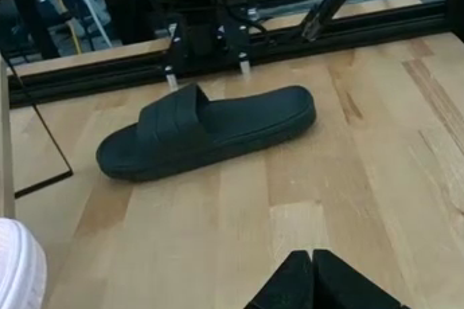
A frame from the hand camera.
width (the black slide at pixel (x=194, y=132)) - 84 mm
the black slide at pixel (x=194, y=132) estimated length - 236 mm
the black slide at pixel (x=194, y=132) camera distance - 432 mm
